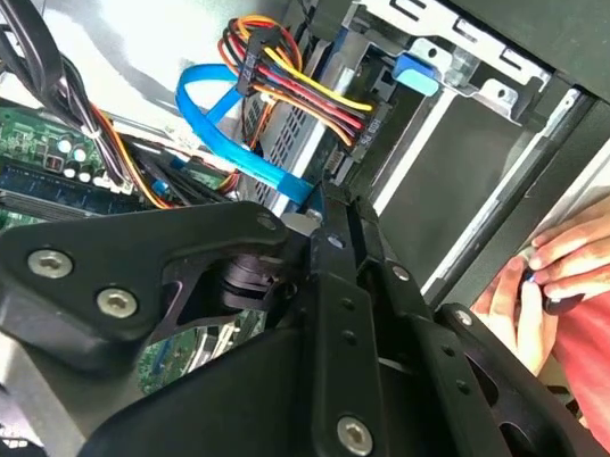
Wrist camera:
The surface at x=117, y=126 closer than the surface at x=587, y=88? No.
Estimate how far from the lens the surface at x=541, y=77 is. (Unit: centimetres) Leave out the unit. 16.6
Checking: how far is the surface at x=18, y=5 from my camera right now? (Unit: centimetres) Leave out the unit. 15.5
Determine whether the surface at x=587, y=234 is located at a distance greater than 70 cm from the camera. No.
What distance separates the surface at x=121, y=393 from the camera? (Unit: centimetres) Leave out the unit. 6.9
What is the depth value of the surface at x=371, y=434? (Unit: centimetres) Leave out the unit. 6.6
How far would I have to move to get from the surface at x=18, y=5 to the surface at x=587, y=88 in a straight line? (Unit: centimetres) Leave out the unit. 20.4
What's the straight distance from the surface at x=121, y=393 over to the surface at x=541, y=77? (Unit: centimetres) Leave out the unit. 17.1
